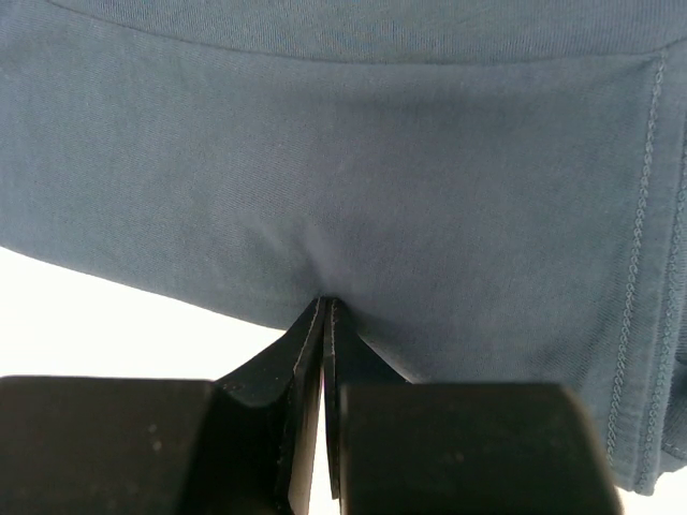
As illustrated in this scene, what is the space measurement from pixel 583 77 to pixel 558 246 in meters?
0.04

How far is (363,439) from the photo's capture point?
0.03 m

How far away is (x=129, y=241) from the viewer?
152mm

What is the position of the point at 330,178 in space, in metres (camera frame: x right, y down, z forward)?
(-0.004, -0.025, 0.124)

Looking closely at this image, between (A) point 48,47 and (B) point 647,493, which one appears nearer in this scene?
(B) point 647,493

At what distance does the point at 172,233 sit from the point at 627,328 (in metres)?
0.14

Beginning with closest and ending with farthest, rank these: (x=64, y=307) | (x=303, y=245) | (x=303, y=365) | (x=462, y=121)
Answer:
(x=303, y=365) < (x=462, y=121) < (x=303, y=245) < (x=64, y=307)

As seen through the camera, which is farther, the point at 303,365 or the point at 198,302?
the point at 198,302

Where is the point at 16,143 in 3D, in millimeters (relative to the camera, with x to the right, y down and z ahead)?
(-122, -45, 155)

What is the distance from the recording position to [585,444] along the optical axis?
1.22 inches

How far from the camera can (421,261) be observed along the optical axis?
4.82 inches

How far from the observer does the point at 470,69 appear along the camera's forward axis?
4.25 inches

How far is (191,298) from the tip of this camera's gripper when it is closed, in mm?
50

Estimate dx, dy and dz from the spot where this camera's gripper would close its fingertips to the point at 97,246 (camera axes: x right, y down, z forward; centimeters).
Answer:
(-8.7, -2.3, 0.9)

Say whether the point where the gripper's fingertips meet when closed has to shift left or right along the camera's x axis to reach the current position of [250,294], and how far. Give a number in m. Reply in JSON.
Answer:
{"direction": "left", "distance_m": 0.026}

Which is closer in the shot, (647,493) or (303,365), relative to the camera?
(303,365)

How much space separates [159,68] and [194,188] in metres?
0.04

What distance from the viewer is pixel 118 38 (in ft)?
0.43

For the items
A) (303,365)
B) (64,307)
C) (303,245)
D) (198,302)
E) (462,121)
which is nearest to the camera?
(303,365)

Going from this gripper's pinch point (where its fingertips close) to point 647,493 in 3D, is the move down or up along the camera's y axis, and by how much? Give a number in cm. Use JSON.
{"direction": "down", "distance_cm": 4.5}

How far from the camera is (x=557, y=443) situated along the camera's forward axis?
3.0cm

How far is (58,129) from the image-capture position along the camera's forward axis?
0.484 feet

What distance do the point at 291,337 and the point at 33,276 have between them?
0.524 ft

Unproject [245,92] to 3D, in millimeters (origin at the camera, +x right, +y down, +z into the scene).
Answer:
(-30, -52, 127)

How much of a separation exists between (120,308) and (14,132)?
0.08 m

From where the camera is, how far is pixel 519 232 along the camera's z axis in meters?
0.11
